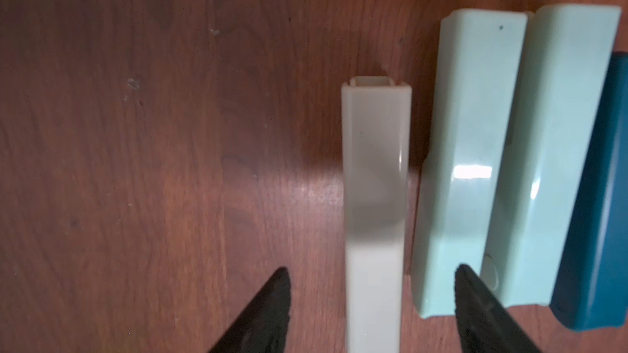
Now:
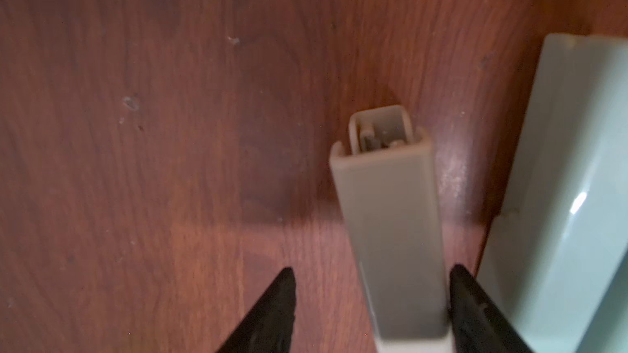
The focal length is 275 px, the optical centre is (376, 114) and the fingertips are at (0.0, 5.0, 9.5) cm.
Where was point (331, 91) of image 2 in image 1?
[290, 67]
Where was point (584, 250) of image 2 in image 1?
[471, 162]
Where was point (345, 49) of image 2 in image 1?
[299, 36]
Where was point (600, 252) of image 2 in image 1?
[482, 164]
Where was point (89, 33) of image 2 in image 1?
[103, 30]
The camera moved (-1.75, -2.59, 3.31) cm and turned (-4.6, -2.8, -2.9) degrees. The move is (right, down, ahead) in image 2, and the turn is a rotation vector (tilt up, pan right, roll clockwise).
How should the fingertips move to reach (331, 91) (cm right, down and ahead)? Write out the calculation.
Same point in image 1: (290, 67)
Lens distortion: small
Corrected for the turn = (290, 67) rotated by (4.6, 2.8, 2.9) degrees = (306, 41)
Parallax in y = 41 - 91 = -50 px
Pixels from centre = 41 - 114 = -73 px
Depth = (focal length · move down - pixels from centre · move ahead) / parallax = (275 · (-2.59) - (-73) · 3.31) / (-50) = (-712.25 - (-241.63)) / (-50) = -470.62 / (-50) = 9.4 cm
Right of the camera = (x - centre x) · depth / focal length = (331 - 376) · 9.4 / 275 = -1.5 cm
Down from the camera = (y - centre y) · depth / focal length = (91 - 114) · 9.4 / 275 = -0.8 cm
Offset = (right, down, depth) - fingertips = (-1.5, -0.8, 9.4) - (0.0, 5.0, 9.5) = (-1.5, -5.8, -0.1) cm
Between the fingers? no
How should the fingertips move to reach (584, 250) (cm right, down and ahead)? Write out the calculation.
Same point in image 1: (471, 162)
Lens distortion: small
Corrected for the turn = (471, 162) rotated by (4.6, 2.8, 2.9) degrees = (483, 145)
Parallax in y = 145 - 250 = -105 px
Pixels from centre = 145 - 114 = 31 px
Depth = (focal length · move down - pixels from centre · move ahead) / parallax = (275 · (-2.59) - 31 · 3.31) / (-105) = (-712.25 - 102.61) / (-105) = -814.86 / (-105) = 7.8 cm
Right of the camera ≈ 5.9 cm
Down from the camera ≈ 3.6 cm
Offset = (right, down, depth) - fingertips = (5.9, 3.6, 7.8) - (0.0, 5.0, 9.5) = (5.9, -1.4, -1.7) cm
Between the fingers? no
